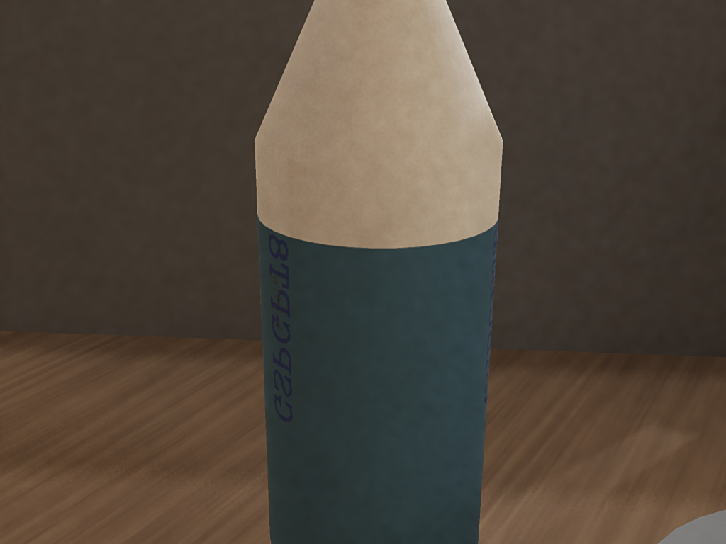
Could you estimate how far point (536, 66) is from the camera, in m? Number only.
0.353
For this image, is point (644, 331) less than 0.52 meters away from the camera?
yes
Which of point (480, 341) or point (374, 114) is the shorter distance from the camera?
point (374, 114)
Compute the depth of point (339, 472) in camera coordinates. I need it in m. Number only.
0.205
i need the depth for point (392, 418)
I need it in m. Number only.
0.199
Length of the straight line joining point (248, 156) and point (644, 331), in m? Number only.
0.201
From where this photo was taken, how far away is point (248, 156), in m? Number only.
0.376
